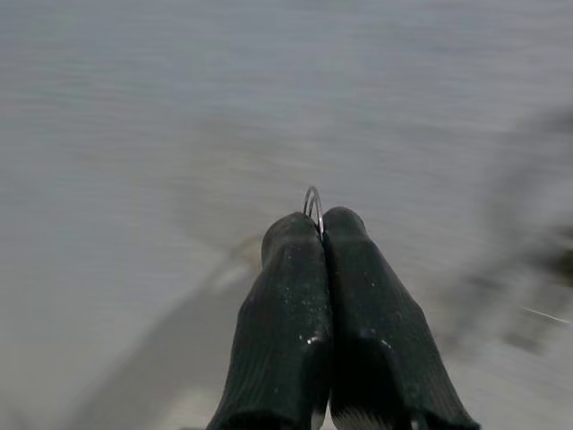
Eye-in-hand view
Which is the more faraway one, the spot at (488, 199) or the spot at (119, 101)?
spot at (119, 101)

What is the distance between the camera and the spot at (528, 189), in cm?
10.8

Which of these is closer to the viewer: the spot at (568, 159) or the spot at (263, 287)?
spot at (263, 287)

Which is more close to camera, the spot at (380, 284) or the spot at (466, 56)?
spot at (380, 284)

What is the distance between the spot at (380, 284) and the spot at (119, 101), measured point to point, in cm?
12.4

